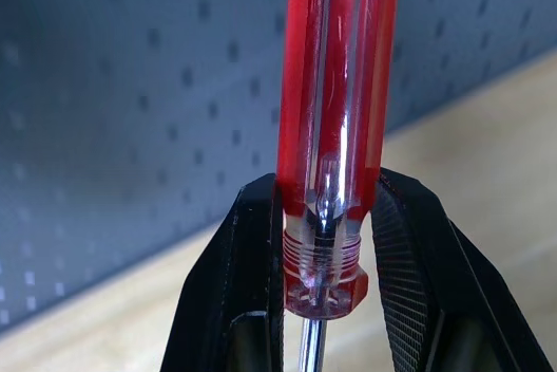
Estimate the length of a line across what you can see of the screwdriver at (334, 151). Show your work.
Actual size ≈ 2.2 cm
Endpoints: (278, 147), (380, 155)
Apparent size = √((380 − 278)² + (155 − 147)²) = 102 px
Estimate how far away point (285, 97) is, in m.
0.090
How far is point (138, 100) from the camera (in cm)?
17.8
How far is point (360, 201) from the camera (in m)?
0.089
